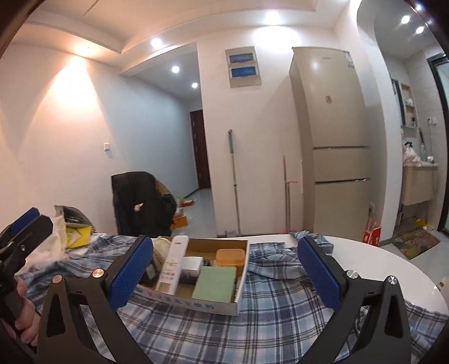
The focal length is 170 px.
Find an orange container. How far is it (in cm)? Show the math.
Position in the image: (230, 256)
Edge pixels: (215, 258), (245, 258)
Size in the image = 245 − 215 = 30 px
Physical size ≈ 5.9 cm
Distance = focal length × physical size / size in the image = 170 × 5.9 / 30 = 33.4 cm
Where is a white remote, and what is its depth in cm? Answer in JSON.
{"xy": [172, 265], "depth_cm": 29.8}
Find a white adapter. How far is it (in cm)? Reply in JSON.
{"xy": [193, 262], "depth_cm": 32.1}
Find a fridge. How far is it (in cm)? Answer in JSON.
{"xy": [334, 140], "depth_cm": 101.2}
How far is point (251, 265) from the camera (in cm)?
33.8
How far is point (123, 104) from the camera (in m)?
2.007
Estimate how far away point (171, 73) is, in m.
2.412
